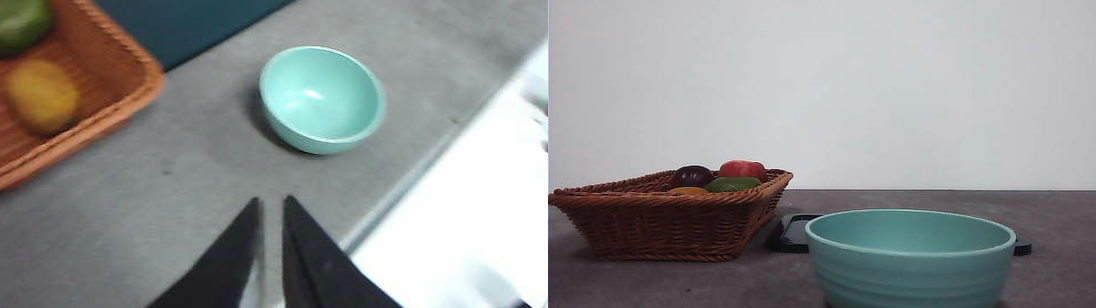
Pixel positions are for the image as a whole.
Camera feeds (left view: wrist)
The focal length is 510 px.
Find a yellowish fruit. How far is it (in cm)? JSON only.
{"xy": [44, 96], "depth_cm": 43.6}
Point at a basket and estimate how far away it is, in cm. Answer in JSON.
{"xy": [120, 72], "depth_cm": 48.5}
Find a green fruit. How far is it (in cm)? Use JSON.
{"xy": [12, 21], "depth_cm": 48.5}
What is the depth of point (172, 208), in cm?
44.9
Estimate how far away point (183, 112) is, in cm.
51.8
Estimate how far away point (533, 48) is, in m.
0.68
